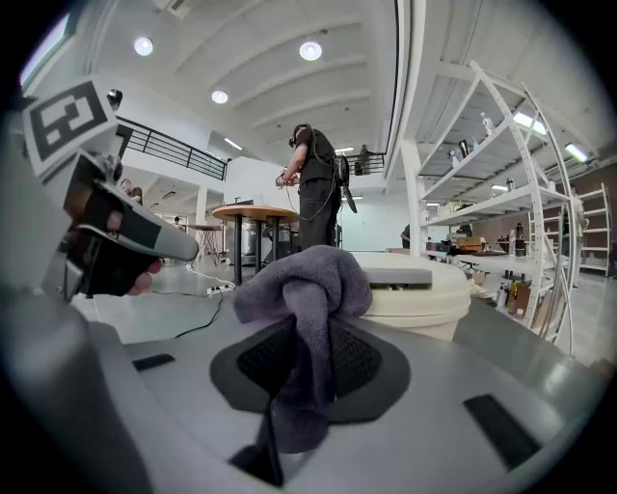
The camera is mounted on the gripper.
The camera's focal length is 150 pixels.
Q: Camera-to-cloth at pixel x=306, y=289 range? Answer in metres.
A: 0.10 m
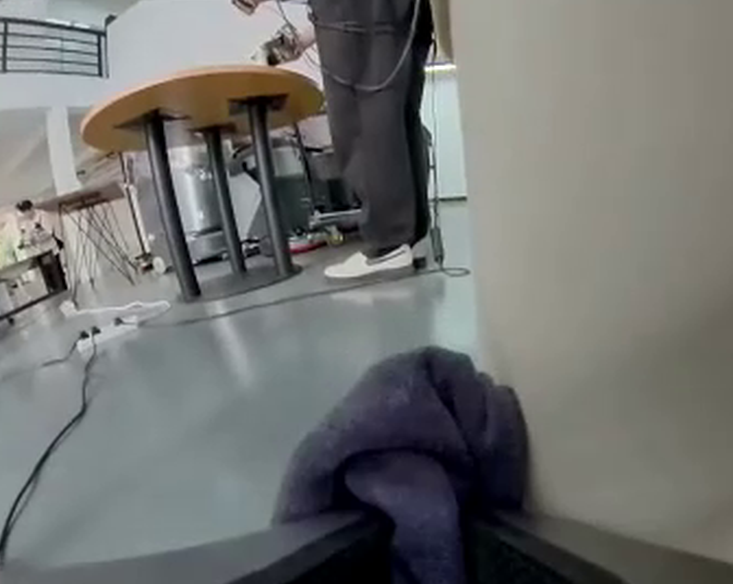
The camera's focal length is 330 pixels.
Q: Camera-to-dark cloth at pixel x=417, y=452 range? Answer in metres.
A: 0.09 m
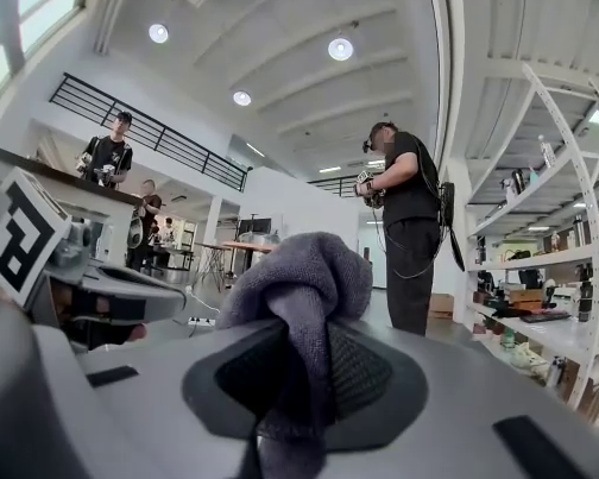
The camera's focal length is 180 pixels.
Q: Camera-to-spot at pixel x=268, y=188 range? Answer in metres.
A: 5.28 m
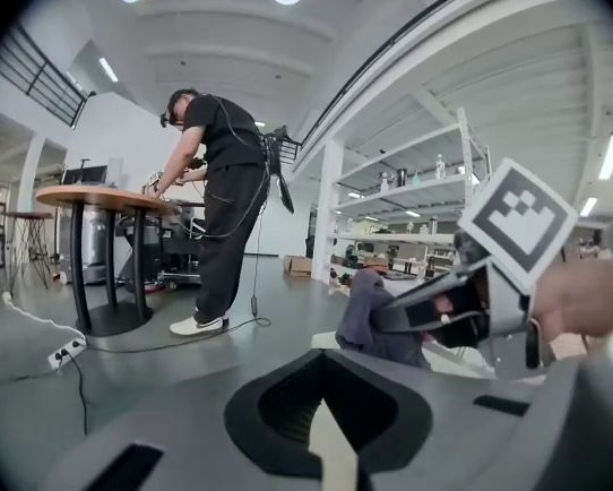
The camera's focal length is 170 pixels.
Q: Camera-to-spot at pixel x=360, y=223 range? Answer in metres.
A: 2.13 m
